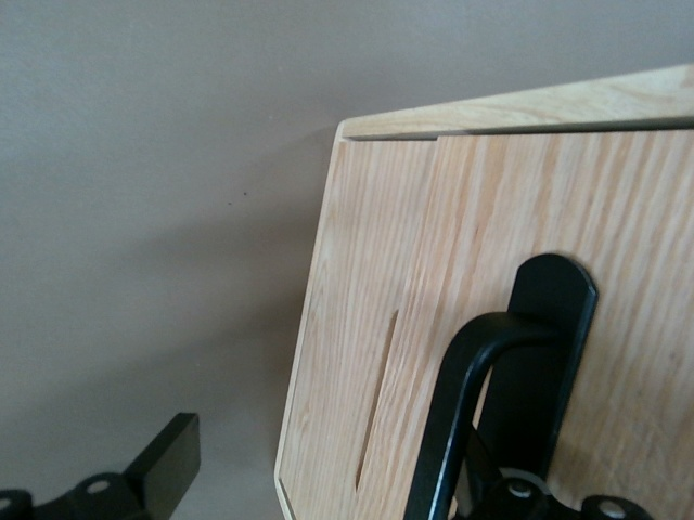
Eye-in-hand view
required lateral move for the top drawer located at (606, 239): Right.
